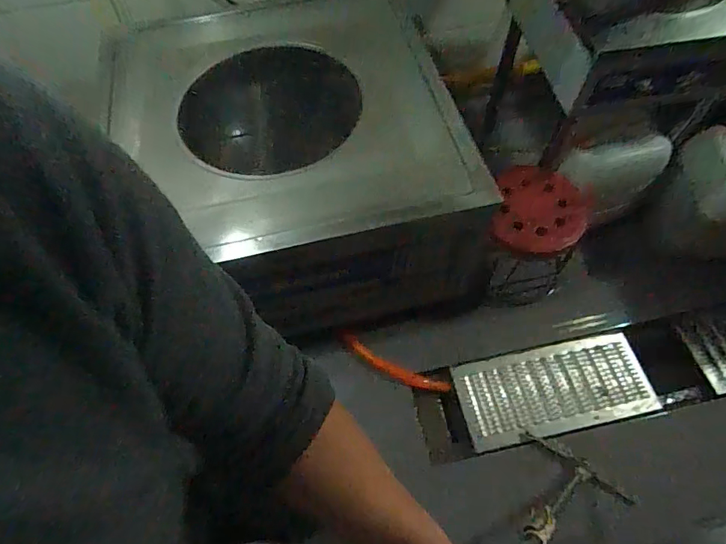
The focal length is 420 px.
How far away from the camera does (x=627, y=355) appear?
1.365 m

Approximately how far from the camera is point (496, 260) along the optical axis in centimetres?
135.3

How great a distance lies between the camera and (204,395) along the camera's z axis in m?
0.314

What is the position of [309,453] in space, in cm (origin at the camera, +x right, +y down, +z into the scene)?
(-4.3, 14.4, 33.4)

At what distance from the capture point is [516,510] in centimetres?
114.5

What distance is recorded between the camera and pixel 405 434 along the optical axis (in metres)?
1.278

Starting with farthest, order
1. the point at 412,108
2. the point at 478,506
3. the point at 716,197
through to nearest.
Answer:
the point at 716,197 → the point at 478,506 → the point at 412,108

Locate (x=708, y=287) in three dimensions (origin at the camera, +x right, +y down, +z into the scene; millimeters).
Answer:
(1113, 49, 1359)

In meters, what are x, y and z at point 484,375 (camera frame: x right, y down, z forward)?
(0.392, 0.334, 1.360)

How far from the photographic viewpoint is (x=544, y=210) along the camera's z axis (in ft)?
4.136

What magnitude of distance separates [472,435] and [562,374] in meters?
0.353

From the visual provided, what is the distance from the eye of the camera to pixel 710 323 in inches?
53.78

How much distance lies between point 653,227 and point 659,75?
505 mm

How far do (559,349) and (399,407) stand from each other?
558 mm

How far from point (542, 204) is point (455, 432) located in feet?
2.427

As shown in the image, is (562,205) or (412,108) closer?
(412,108)

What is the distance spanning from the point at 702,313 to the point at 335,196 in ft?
4.173

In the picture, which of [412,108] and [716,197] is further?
[716,197]

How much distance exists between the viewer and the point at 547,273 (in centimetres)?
142.2

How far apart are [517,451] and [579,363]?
0.350 m

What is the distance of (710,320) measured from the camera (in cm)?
136.7

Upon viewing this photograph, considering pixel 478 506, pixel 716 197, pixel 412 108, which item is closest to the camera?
pixel 412 108

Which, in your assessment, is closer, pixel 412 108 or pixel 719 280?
pixel 412 108
